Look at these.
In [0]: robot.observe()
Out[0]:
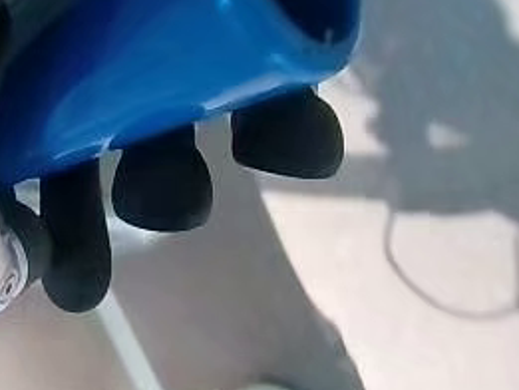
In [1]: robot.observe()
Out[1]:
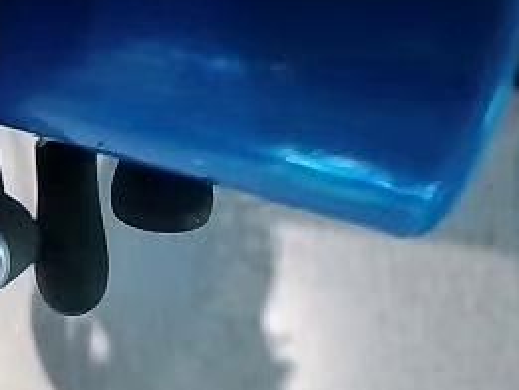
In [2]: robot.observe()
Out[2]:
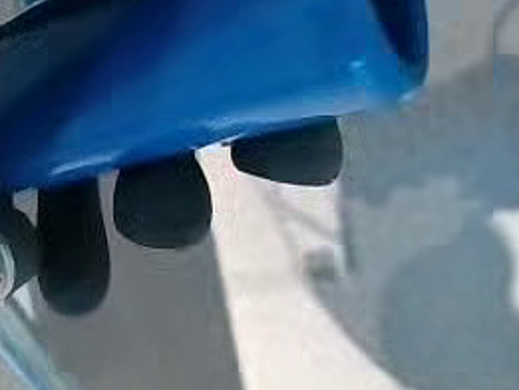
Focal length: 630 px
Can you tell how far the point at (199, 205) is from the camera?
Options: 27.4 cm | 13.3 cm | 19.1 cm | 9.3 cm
13.3 cm
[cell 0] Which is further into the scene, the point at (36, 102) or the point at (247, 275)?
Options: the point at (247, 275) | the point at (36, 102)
the point at (247, 275)
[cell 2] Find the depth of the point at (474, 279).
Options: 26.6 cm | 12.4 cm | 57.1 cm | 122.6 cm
57.1 cm
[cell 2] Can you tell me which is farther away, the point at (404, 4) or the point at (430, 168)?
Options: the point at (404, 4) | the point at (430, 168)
the point at (430, 168)
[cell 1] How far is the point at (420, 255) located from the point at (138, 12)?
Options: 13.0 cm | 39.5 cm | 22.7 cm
39.5 cm
